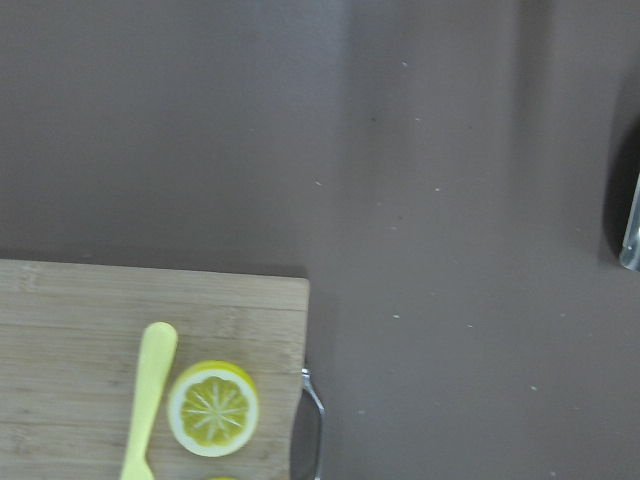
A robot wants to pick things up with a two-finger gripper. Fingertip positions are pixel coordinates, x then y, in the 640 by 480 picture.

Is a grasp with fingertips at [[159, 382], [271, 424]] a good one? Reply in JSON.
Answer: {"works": true}

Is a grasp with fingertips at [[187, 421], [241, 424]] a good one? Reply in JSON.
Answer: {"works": false, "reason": "too_narrow"}

